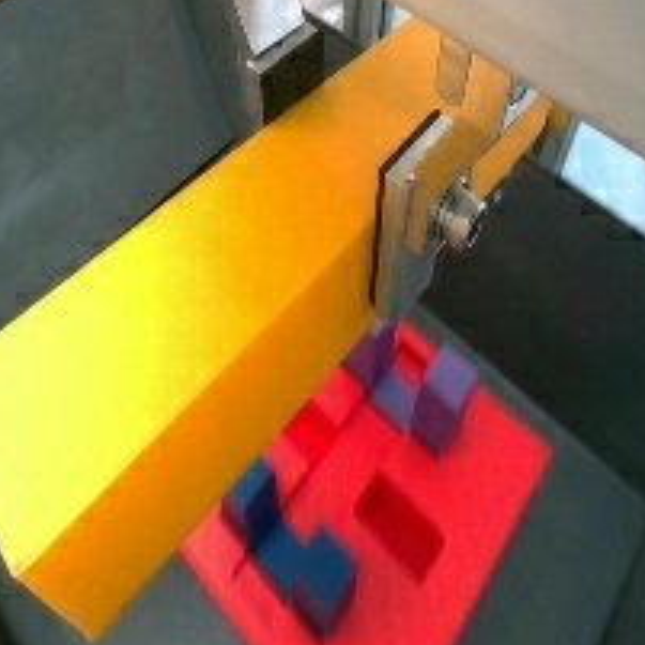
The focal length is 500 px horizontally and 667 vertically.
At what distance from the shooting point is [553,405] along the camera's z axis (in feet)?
1.50

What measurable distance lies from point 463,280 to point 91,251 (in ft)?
1.28

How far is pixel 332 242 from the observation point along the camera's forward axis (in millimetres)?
127

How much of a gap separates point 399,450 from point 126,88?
430 mm

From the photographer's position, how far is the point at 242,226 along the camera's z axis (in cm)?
12.8

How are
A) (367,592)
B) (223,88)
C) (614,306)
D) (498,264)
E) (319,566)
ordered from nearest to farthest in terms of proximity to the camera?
(319,566) < (367,592) < (614,306) < (498,264) < (223,88)

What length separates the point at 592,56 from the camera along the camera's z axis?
2.36 inches

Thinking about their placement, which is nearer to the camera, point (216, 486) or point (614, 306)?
point (216, 486)

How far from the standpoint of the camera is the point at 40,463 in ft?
0.31

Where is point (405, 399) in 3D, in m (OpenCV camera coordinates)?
(0.070, 0.049, 0.420)

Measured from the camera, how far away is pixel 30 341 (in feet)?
0.35

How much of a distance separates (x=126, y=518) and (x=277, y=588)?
0.28m

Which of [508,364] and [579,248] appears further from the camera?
[508,364]

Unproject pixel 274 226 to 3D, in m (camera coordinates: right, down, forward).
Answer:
(-0.012, -0.018, 0.129)

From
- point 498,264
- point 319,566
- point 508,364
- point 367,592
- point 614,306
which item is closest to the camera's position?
point 319,566

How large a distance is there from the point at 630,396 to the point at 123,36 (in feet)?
1.89

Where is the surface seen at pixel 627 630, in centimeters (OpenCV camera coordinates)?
(22.6, 17.1, 36.5)

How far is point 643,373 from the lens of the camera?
0.39m

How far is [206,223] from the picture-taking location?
0.13 meters

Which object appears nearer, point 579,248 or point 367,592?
point 367,592

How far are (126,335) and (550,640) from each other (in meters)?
0.39

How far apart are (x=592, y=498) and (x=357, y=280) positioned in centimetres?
38.5

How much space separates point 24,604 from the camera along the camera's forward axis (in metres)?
0.39
